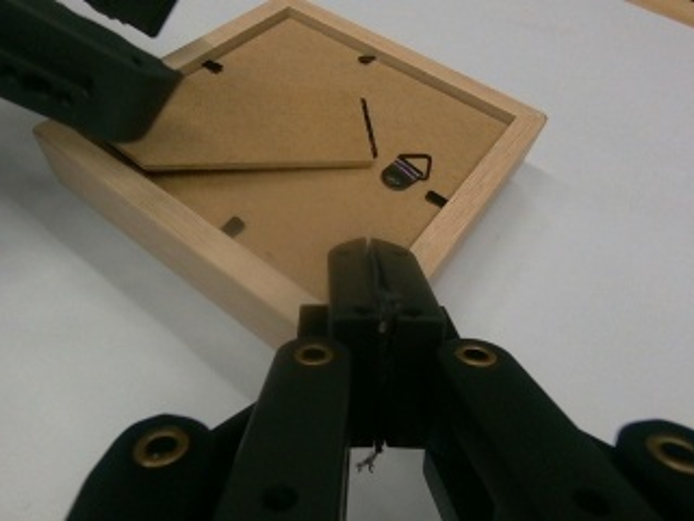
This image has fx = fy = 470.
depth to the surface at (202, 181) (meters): 0.137
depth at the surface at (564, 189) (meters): 0.192
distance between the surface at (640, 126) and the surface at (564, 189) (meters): 0.067
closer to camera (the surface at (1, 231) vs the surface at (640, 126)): surface at (1, 231)
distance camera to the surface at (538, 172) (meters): 0.197
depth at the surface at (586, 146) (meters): 0.211
